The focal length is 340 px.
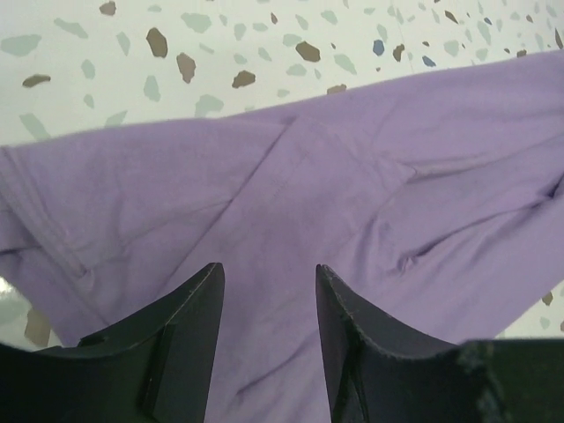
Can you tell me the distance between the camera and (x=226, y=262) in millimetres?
225

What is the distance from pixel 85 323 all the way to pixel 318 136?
19.5 cm

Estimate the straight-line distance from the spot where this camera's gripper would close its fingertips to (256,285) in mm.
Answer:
86

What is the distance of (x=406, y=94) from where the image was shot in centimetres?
30.1

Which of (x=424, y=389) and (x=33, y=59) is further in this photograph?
(x=33, y=59)

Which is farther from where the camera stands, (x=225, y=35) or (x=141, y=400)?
(x=225, y=35)

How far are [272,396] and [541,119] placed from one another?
0.393m

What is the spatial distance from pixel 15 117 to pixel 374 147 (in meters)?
0.240

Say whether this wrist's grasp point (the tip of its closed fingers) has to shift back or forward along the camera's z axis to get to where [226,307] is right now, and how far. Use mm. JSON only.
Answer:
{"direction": "forward", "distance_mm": 73}

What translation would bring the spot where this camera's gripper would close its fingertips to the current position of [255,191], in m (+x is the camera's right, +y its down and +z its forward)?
(-0.014, -0.040, 0.090)

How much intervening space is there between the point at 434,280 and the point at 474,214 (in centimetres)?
8.0

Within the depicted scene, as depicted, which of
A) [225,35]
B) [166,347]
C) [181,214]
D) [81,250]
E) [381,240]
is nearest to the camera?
[166,347]

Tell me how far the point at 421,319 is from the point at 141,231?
0.223 metres

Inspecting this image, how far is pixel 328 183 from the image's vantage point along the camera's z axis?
259 mm

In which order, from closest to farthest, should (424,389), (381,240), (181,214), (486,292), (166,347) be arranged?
(424,389) < (166,347) < (181,214) < (381,240) < (486,292)

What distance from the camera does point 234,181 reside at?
233 millimetres

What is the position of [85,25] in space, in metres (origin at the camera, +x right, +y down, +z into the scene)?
(-0.125, -0.117, 0.210)

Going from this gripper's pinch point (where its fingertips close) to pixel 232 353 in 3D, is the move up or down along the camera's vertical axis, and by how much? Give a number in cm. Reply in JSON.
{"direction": "down", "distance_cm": 6.5}

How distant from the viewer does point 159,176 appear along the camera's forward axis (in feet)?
0.708

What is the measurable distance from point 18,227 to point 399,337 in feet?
0.671

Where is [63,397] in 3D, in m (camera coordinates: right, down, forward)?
(-0.030, 0.025, 0.045)

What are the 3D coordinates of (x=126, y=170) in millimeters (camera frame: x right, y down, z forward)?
(-99, -27, 209)

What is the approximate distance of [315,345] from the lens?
0.791ft

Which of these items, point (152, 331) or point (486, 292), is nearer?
point (152, 331)

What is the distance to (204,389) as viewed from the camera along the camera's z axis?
11.0cm

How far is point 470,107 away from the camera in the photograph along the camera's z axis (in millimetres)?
331

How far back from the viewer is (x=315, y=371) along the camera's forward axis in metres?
0.239
